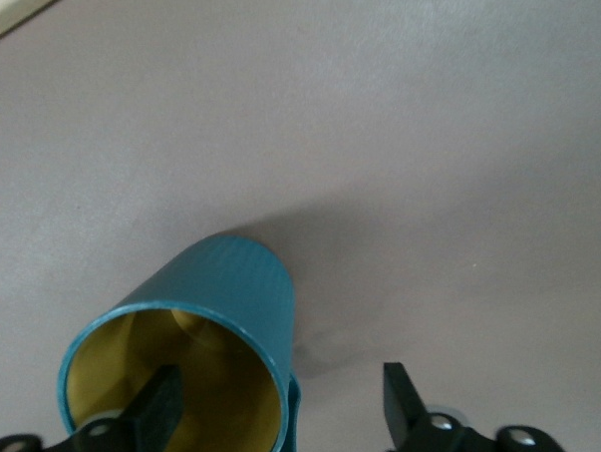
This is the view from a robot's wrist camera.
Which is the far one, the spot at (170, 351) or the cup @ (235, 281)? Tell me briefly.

The spot at (170, 351) is farther.

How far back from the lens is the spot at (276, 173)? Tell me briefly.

Roughly 21.0cm.

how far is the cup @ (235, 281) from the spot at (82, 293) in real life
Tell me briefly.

About 13.0cm apart.

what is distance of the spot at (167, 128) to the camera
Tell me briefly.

The spot at (167, 128) sits about 20.7cm away.

